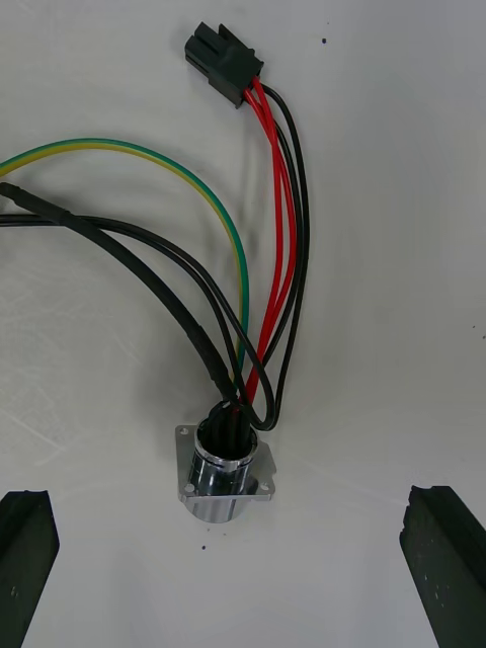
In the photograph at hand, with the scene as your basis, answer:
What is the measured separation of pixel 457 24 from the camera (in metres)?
0.14

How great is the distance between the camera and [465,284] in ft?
0.48

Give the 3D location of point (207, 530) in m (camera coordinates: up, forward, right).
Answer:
(-0.079, 0.150, -0.012)

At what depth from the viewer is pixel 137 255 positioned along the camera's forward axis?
0.14m

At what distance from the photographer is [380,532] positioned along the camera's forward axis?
0.509ft

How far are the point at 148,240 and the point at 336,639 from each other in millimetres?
173

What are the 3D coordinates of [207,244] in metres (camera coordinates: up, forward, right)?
(0.028, 0.140, -0.011)

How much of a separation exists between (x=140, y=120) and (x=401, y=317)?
11.6cm

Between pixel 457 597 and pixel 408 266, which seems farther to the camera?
pixel 408 266

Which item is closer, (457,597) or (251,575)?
(457,597)

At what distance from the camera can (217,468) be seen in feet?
0.39

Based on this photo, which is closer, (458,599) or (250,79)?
(458,599)

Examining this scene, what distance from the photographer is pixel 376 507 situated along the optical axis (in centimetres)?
15.4

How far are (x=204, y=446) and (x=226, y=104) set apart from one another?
0.374 ft

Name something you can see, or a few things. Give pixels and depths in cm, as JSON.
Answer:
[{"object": "small black plug", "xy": [223, 66], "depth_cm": 12.9}]

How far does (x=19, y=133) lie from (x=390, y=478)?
0.18 meters

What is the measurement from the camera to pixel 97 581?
14.9cm

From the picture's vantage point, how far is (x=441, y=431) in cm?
15.3
